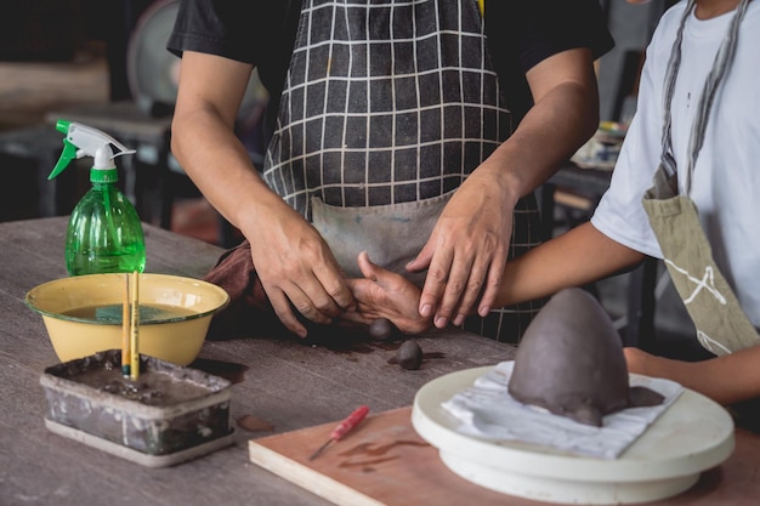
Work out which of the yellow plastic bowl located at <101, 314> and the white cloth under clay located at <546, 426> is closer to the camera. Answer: the white cloth under clay
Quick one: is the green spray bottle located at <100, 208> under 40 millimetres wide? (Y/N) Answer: N
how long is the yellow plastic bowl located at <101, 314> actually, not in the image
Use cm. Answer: 21.3 centimetres
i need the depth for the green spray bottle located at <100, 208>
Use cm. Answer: 200.1 centimetres
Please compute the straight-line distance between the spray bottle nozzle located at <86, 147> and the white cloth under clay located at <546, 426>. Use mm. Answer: 822 millimetres
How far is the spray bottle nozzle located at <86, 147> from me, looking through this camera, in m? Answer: 2.007 metres
